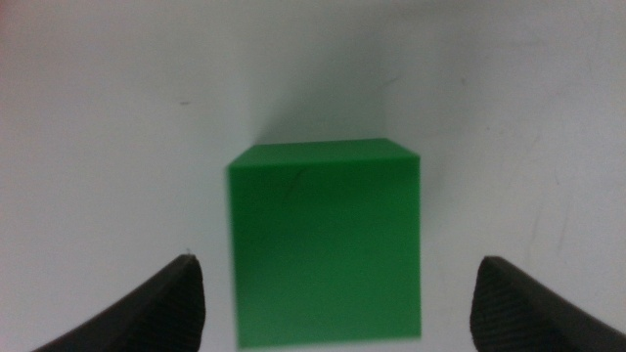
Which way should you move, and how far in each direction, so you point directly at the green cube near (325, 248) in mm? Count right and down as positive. -2, -13
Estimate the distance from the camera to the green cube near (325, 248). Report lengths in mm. 116
